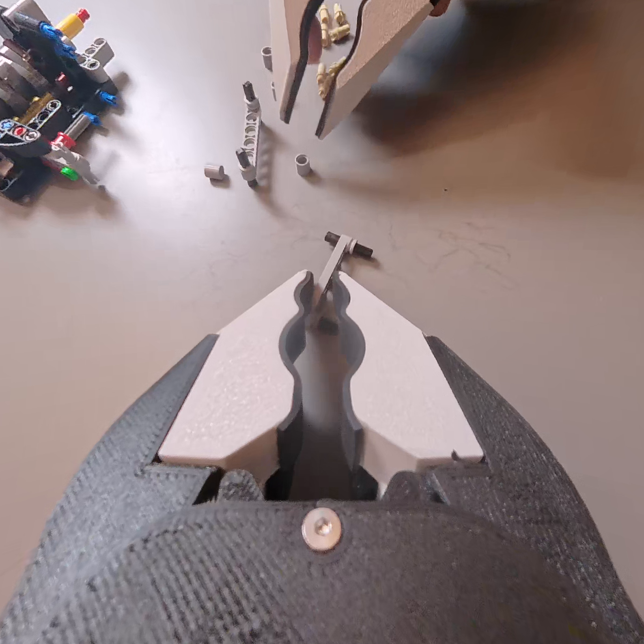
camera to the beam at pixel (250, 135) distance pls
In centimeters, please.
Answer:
16
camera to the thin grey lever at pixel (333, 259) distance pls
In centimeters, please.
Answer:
15
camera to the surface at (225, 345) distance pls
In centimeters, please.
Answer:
9
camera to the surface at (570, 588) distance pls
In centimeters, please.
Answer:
5
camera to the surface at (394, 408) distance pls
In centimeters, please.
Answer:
8
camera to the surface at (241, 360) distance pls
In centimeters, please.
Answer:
9
